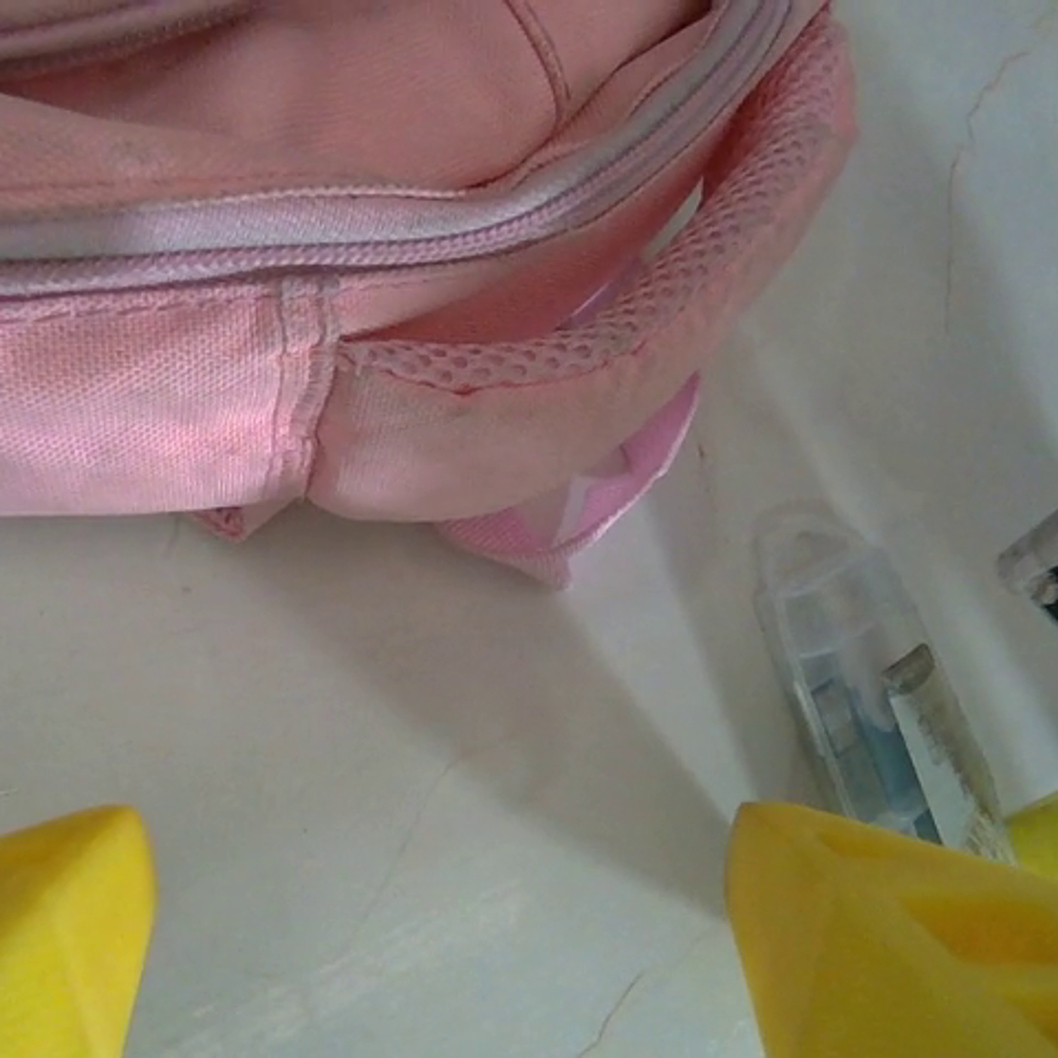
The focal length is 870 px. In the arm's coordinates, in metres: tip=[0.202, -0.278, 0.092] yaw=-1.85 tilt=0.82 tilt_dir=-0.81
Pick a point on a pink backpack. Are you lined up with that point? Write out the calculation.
Pink backpack: pixel (219, 258)
Where the gripper would land, going straight down: (249, 795)
Gap right in the picture ≈ -0.027 m
Gap up in the picture ≈ 0.064 m
Picture right, in the arm's axes = (cos(yaw), sin(yaw)) = (cos(-1.85), sin(-1.85)) = (-0.276, -0.961)
Picture up, in the arm's axes = (-sin(yaw), cos(yaw)) = (0.961, -0.276)
Move = gap right · picture right + gap up · picture up = -0.027 · (-0.276, -0.961) + 0.064 · (0.961, -0.276) = (0.069, 0.008) m
New position = tip + move = (0.202, -0.278) + (0.069, 0.008) = (0.271, -0.270) m
Distance to move = √(0.069² + 0.008²) = 0.069 m
Lined up (within 0.02 m)? 0.069 ≥ 0.02, so no
